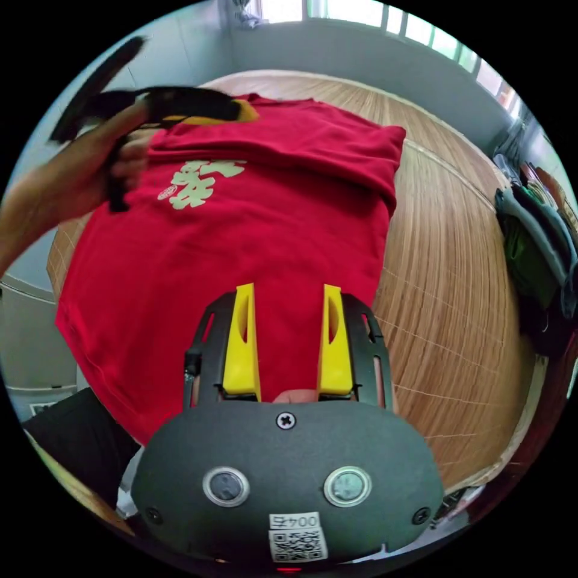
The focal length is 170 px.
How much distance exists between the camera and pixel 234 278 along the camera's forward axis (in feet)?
0.528

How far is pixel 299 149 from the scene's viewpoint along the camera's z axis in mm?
193

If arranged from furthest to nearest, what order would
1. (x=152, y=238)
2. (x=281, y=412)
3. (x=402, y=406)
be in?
1. (x=152, y=238)
2. (x=402, y=406)
3. (x=281, y=412)

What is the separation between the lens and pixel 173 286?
159 millimetres

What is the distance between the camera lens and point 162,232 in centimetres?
17.6

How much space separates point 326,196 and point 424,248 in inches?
5.90

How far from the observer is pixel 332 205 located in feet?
0.591

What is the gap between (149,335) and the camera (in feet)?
0.482

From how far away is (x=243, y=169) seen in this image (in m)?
0.194

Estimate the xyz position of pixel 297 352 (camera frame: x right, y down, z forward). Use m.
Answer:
(0.010, 0.054, 0.146)

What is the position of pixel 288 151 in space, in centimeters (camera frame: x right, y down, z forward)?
(0.2, -19.6, 18.7)

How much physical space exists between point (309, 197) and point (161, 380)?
0.879 feet

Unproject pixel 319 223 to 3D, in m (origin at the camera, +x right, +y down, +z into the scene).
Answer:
(0.035, -0.076, 0.175)

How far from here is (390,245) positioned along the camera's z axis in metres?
0.180

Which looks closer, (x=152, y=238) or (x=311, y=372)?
(x=311, y=372)

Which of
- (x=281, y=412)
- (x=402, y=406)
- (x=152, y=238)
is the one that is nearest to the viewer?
(x=281, y=412)

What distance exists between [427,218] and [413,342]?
0.187 metres

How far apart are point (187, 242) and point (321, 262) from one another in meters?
0.152

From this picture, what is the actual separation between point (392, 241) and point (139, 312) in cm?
31.9

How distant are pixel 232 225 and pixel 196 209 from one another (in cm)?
6.0

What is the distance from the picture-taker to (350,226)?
173 millimetres
